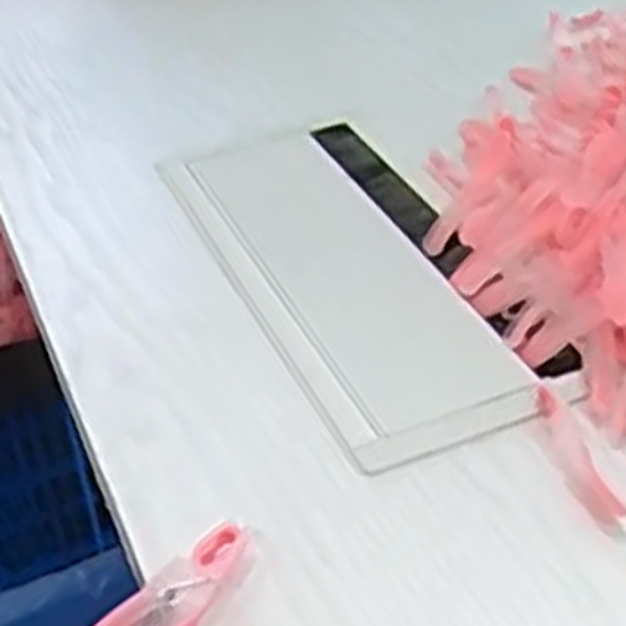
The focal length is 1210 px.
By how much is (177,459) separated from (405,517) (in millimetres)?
99

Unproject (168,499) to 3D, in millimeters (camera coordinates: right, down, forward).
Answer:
(-57, 73, 486)

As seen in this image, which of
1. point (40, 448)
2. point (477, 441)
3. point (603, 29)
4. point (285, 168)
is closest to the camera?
point (477, 441)

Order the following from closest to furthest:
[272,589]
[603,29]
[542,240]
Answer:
1. [272,589]
2. [542,240]
3. [603,29]

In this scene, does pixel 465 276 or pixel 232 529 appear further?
pixel 465 276

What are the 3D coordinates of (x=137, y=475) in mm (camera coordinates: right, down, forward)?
(-71, 66, 498)

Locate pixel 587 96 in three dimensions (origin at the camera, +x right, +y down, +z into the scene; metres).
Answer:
(0.159, -0.126, 0.694)

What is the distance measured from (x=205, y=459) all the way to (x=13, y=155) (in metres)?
0.297

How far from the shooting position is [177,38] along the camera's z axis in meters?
0.850

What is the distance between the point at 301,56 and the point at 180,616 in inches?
19.63

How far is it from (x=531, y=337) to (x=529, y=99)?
230mm

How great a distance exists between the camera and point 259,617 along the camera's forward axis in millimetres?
441

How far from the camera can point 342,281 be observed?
0.581 metres

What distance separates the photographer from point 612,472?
47.0cm

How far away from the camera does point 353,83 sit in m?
0.827

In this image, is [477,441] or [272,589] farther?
[477,441]

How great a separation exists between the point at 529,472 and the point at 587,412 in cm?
4.1

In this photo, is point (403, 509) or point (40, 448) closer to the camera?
point (403, 509)

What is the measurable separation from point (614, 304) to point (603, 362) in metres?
0.027

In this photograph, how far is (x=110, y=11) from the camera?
0.914 meters

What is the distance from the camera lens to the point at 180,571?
441mm

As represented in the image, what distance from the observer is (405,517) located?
0.470m

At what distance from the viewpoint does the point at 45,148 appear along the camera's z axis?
0.721 meters
